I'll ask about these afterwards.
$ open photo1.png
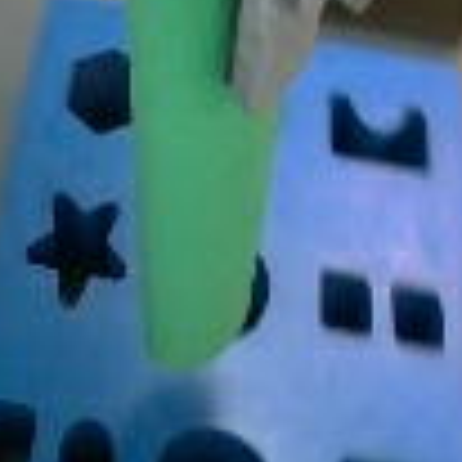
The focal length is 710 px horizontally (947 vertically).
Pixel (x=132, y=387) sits 12 in from the camera.
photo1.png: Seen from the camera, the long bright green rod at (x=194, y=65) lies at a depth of 6 in.
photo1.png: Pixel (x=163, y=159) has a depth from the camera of 7 in.
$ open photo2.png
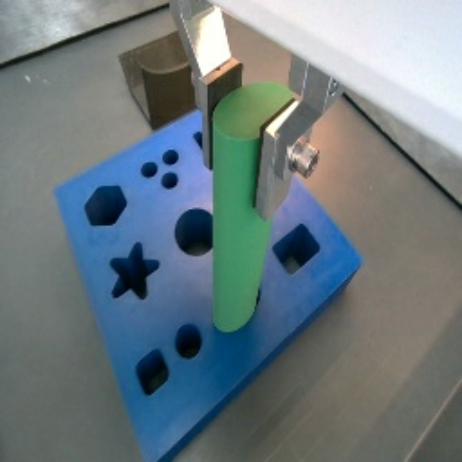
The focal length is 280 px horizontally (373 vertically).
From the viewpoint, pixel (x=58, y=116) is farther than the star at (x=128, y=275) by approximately 5 in.
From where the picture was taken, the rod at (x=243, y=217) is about 6 in away.
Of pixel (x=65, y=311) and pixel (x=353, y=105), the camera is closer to pixel (x=65, y=311).
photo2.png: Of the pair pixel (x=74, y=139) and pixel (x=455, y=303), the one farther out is pixel (x=74, y=139).
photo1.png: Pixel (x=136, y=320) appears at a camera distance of 12 in.
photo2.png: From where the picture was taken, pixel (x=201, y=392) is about 9 in away.
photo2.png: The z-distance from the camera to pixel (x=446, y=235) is 14 in.
